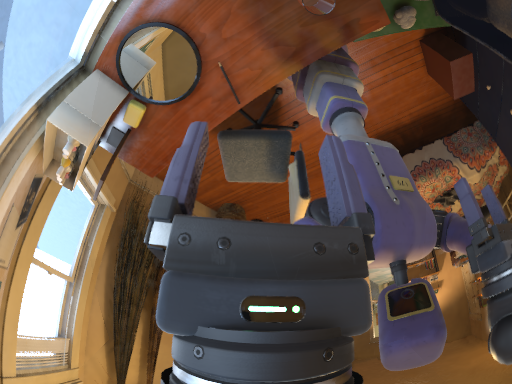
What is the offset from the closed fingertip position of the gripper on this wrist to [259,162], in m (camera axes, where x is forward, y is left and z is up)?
(1.197, -0.015, 0.148)

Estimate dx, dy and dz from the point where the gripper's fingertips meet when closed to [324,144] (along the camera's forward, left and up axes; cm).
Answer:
(-0.4, -3.4, -0.5)

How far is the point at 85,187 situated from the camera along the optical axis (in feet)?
4.232

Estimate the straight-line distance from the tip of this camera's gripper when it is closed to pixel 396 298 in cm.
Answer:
33.5

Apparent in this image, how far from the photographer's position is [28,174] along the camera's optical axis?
1.656 ft

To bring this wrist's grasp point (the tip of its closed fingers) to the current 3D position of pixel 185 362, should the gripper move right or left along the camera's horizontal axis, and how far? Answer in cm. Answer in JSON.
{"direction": "left", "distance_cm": 2.5}

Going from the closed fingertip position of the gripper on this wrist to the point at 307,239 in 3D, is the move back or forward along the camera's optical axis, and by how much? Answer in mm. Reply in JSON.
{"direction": "back", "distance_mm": 56}

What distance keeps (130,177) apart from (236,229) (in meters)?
2.294

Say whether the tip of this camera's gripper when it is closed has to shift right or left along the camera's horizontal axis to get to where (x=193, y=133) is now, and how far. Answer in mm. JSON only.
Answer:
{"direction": "left", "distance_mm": 40}

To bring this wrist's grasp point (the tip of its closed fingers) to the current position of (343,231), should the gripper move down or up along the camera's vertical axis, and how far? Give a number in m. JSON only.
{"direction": "down", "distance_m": 0.047}

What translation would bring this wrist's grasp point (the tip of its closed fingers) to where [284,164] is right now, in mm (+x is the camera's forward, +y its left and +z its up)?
(1205, -170, 138)

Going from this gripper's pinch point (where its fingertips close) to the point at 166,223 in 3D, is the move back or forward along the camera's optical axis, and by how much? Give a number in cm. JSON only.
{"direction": "back", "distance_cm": 4.9}

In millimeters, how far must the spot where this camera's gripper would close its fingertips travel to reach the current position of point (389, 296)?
340

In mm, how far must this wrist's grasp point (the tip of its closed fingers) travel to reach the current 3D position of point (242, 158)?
1188

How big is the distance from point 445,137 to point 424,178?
0.427 m

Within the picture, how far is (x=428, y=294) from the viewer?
241 mm

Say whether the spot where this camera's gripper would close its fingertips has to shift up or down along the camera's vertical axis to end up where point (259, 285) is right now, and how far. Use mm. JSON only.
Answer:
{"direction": "down", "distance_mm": 60}

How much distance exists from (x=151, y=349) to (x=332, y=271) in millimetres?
2115

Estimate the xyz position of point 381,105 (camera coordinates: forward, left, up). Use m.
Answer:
(1.412, -0.983, 0.678)

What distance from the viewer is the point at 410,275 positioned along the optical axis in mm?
4532
